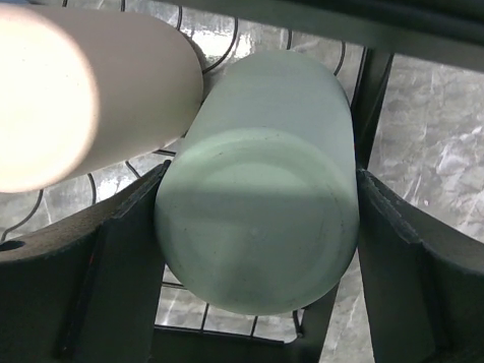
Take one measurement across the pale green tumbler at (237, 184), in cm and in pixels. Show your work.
Real size ≈ 5.6 cm
Opposite edges: (159, 190), (354, 177)
Size in pixels = √((354 - 159)² + (190 - 177)²) = 195 px
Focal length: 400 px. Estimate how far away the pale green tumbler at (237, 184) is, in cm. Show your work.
Depth = focal length × real size / size in pixels = 400 × 5.6 / 195 = 11.5 cm
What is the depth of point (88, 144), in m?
0.126
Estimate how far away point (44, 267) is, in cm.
6.3
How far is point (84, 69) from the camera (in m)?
0.122
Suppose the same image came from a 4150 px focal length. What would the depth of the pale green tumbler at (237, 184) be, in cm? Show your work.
Depth = focal length × real size / size in pixels = 4150 × 5.6 / 195 = 119.2 cm
